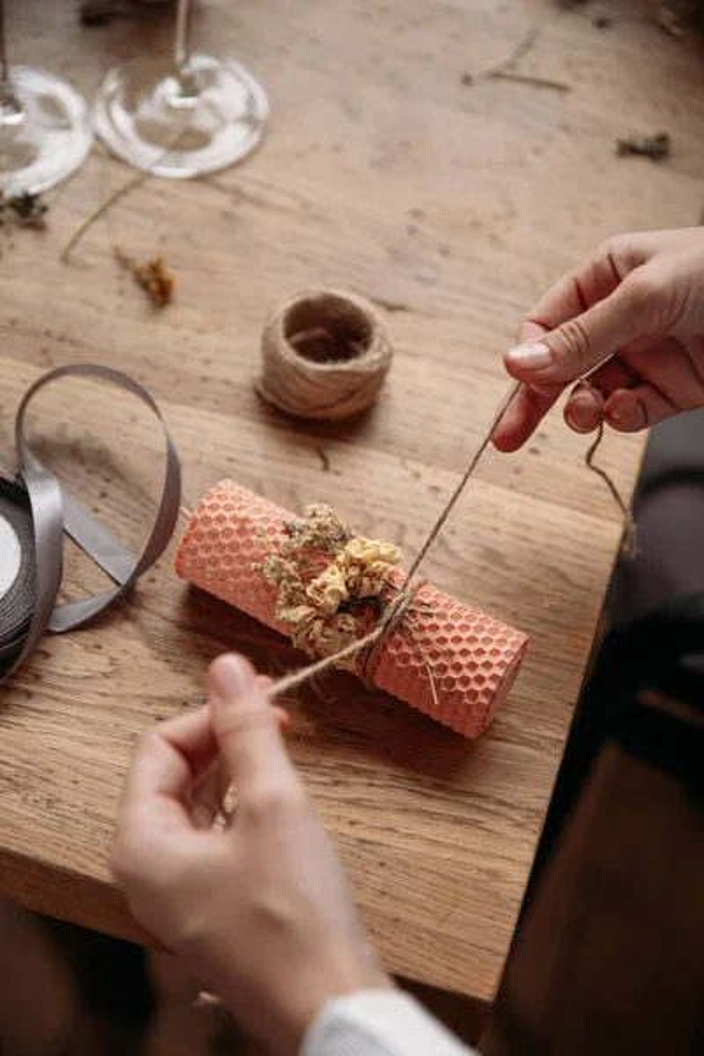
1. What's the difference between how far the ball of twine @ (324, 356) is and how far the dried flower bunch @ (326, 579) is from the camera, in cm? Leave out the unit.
9.7
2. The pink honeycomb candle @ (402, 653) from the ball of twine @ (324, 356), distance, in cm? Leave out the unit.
14.5
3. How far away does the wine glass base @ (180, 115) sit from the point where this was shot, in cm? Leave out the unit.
73.1
